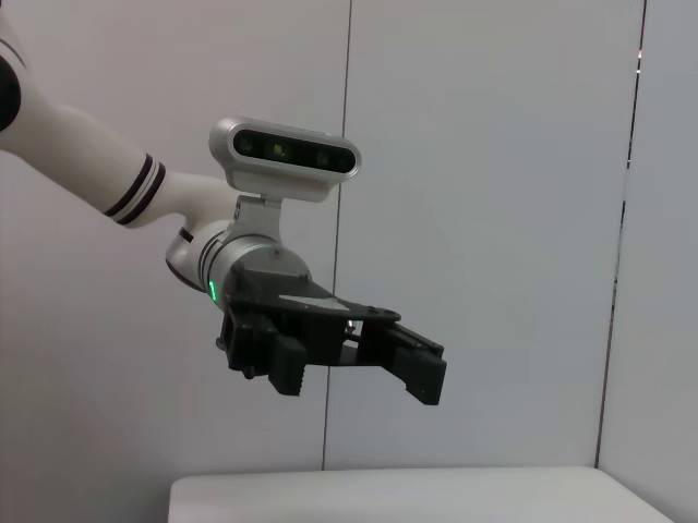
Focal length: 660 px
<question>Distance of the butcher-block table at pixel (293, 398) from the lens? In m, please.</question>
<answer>No butcher-block table in view</answer>
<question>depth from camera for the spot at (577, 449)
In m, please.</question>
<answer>1.061</answer>
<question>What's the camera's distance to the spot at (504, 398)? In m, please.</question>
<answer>1.027</answer>
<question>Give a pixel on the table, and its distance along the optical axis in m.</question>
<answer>(413, 496), 0.906m</answer>
